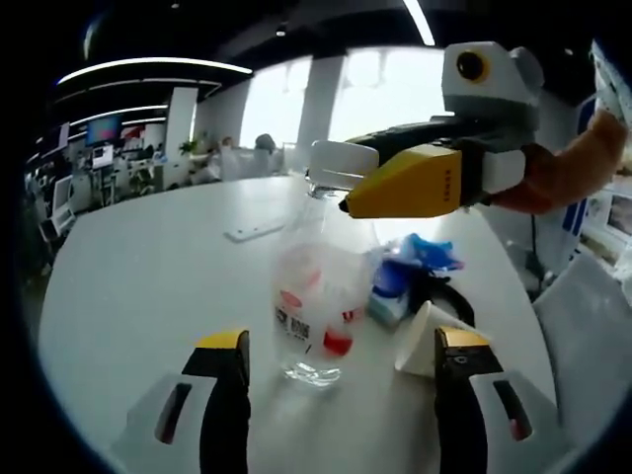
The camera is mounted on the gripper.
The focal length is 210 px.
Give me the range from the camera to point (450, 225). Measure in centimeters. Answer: About 74.6 cm.
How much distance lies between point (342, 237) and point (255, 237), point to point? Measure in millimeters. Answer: 336 mm or so.
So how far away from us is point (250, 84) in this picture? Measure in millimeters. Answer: It's 3147 mm away.
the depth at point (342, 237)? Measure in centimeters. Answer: 9.0 cm, roughly.
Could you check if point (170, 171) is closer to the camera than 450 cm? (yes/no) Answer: yes
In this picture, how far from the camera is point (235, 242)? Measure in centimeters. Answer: Estimated at 35.4 cm.
